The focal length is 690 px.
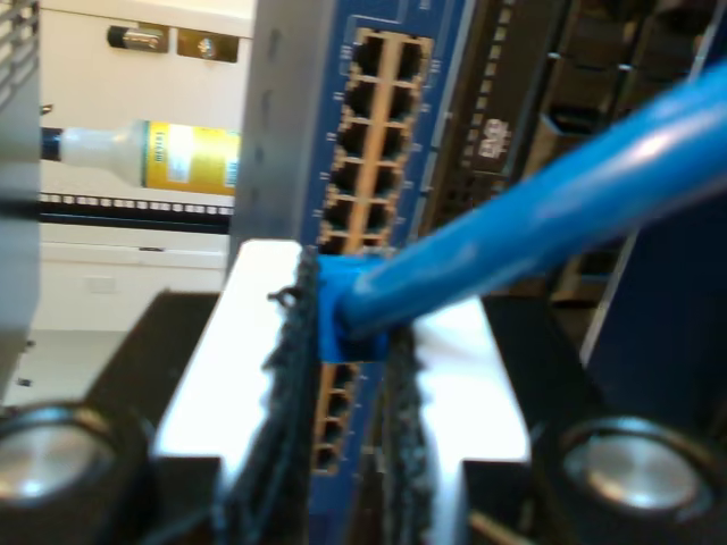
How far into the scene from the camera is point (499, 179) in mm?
245

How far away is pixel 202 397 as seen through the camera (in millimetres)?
70

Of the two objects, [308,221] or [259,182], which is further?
[259,182]

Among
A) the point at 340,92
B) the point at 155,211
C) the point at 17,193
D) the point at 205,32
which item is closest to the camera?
the point at 340,92

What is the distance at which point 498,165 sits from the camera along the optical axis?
0.794 ft

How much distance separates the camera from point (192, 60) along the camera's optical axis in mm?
2744

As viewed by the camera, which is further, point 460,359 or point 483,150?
point 483,150

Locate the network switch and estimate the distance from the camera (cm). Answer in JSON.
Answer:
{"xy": [381, 149], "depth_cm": 23.7}

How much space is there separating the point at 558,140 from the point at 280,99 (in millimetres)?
122

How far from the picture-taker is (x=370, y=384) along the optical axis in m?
0.29

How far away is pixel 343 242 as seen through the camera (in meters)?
0.25

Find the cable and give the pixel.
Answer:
[545,217]

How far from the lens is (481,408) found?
7.0 centimetres

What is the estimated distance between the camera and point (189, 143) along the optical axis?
67.1 centimetres

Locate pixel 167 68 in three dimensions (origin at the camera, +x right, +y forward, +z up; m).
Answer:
(-0.803, 2.739, 0.793)

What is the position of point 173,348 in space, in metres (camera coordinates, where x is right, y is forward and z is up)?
(-0.022, 0.078, -0.009)

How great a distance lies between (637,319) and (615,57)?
105 mm

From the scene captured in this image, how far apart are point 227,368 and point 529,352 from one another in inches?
1.35

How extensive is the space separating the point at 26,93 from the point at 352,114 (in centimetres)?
38.8

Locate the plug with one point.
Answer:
[332,312]
